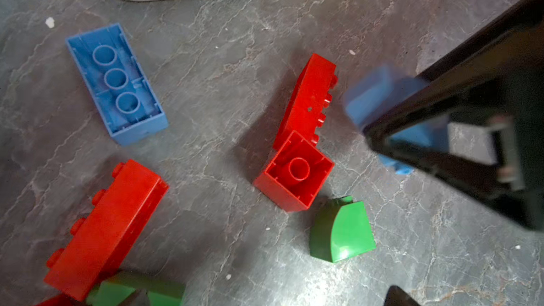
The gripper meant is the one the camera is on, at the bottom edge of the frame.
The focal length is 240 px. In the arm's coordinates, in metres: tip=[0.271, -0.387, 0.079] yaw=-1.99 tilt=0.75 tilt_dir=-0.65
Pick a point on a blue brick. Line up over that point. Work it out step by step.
Blue brick: at (123, 95)
Going straight down, the gripper lands at: (242, 275)
Gap right in the image ≈ -0.077 m
Gap up in the image ≈ 0.099 m
Image right, in the arm's axes = (cos(yaw), sin(yaw)) = (cos(-1.99), sin(-1.99)) = (-0.407, -0.913)
Image up, in the arm's axes = (-sin(yaw), cos(yaw)) = (0.913, -0.407)
Move = gap right × image right + gap up × image up = -0.077 × (-0.407, -0.913) + 0.099 × (0.913, -0.407) = (0.122, 0.030) m
Target = tip + move = (0.271, -0.387) + (0.122, 0.030) = (0.393, -0.357) m
Length of the move = √(0.122² + 0.030²) = 0.126 m
Lined up to begin with (within 0.02 m)? 0.126 ≥ 0.02, so no
